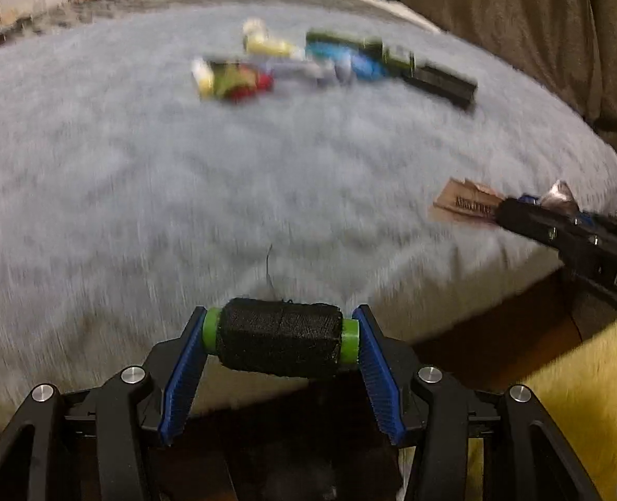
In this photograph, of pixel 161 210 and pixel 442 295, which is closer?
pixel 161 210

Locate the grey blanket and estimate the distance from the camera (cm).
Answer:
[126, 189], 16.1 cm

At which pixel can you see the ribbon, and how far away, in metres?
(465, 204), 0.177 metres

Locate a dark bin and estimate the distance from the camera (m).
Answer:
(309,486), 0.456 m

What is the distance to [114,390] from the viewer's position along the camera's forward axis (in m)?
0.063

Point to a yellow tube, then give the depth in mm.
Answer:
[204,79], 241 mm

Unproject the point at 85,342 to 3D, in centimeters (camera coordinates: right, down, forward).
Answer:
(-11.6, 5.1, 13.5)

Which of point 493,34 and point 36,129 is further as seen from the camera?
point 493,34

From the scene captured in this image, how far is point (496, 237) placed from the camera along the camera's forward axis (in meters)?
0.233

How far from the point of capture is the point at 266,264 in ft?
0.553

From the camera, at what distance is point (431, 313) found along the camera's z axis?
0.783 ft

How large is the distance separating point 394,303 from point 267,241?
97mm

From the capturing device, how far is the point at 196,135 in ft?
0.658

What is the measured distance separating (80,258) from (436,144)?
26.2 cm

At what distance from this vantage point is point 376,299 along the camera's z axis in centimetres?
20.0

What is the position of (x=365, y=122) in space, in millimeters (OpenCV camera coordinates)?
(46, -100, 236)

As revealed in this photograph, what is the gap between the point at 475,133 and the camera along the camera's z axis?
26.8 cm

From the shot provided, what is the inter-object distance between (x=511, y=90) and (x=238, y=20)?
0.531 m

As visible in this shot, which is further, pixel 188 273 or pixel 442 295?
pixel 442 295

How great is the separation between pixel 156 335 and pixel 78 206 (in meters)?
0.087

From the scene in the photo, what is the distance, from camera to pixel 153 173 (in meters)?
0.173
